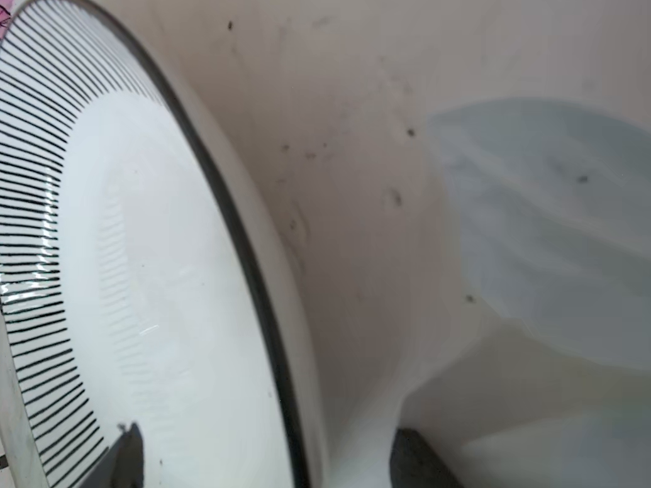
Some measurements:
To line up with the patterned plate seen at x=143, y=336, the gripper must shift left.
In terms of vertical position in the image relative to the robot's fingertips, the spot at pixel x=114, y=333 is further up.
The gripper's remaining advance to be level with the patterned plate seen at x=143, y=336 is 7 cm.
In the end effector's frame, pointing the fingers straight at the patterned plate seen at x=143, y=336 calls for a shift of 5 cm left and 3 cm down.
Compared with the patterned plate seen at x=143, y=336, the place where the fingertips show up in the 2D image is lower.
